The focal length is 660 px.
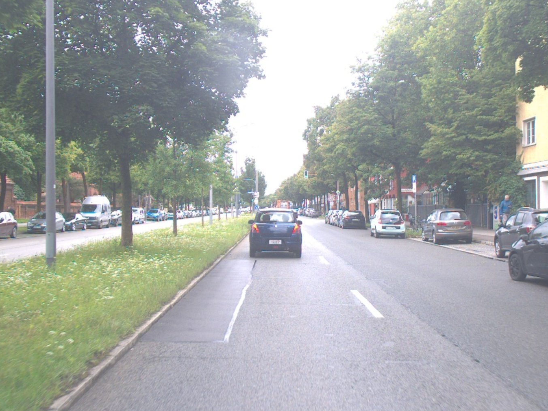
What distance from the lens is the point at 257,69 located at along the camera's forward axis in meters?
16.4

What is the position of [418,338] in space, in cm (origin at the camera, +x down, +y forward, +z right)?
(149, 769, 171)

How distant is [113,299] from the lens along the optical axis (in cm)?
820

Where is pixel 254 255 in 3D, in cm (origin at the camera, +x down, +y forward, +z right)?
(146, 2006, -60)

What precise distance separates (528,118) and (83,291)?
31645 millimetres

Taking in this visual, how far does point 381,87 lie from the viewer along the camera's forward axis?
1702 inches

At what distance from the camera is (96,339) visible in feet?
21.9

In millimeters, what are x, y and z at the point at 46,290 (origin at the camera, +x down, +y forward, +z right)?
(1141, 9319, -3189)

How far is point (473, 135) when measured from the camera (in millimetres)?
37059

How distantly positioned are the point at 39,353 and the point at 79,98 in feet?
36.4

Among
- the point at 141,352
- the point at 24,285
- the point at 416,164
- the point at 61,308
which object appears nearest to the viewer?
the point at 141,352

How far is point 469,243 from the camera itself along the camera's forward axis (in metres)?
29.0

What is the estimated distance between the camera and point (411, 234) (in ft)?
122

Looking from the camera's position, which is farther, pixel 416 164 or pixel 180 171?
pixel 416 164

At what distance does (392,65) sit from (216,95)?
92.9 feet

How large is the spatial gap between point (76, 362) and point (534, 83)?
14.3m

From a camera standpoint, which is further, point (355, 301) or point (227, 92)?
point (227, 92)

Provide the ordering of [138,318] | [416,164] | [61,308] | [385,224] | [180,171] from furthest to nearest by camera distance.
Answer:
[416,164] > [385,224] > [180,171] > [61,308] > [138,318]

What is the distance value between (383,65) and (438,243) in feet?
57.6

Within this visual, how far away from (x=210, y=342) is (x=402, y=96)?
38668mm

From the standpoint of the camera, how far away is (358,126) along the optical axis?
1665 inches

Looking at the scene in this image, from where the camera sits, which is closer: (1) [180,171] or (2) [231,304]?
(2) [231,304]

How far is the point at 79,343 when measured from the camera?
637 centimetres
